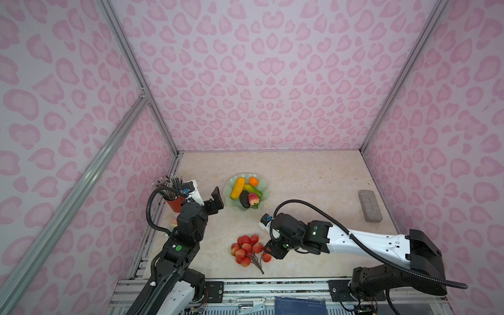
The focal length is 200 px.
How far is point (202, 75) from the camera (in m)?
0.916
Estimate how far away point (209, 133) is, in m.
1.163
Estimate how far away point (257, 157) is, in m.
1.216
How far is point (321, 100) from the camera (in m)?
1.016
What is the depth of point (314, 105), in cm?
103.4
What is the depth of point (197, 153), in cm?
123.5
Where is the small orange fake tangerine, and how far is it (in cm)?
(253, 180), 101.4 cm
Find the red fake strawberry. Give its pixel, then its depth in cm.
(253, 198), 93.7 cm
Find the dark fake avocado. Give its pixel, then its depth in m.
(244, 195), 0.985 m
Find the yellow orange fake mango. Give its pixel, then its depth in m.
(240, 185), 0.997 m
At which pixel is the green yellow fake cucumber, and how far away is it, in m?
(250, 189), 1.001 m
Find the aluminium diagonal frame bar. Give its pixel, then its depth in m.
(141, 101), 0.893 m
